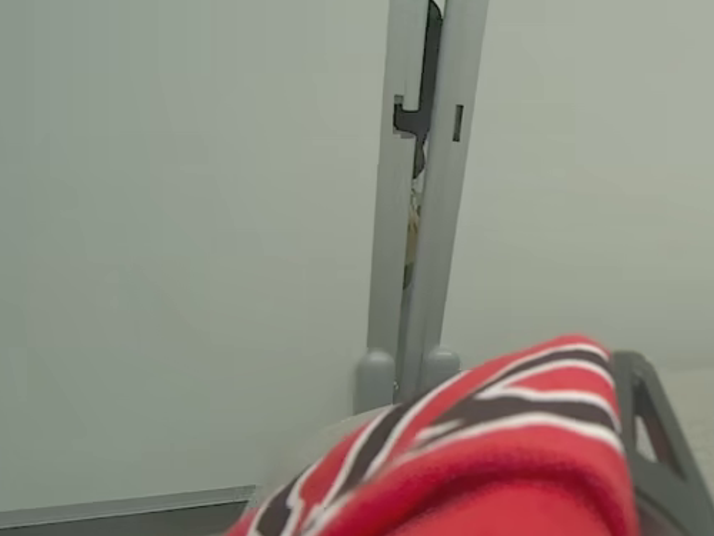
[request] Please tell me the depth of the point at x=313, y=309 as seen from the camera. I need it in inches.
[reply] ~27.1 in
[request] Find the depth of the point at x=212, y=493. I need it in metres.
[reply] ~0.790 m
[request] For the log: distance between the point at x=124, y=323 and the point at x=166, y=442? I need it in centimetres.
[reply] ~13.0 cm
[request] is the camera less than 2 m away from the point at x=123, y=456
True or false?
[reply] true
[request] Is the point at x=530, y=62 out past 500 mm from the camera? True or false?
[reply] true
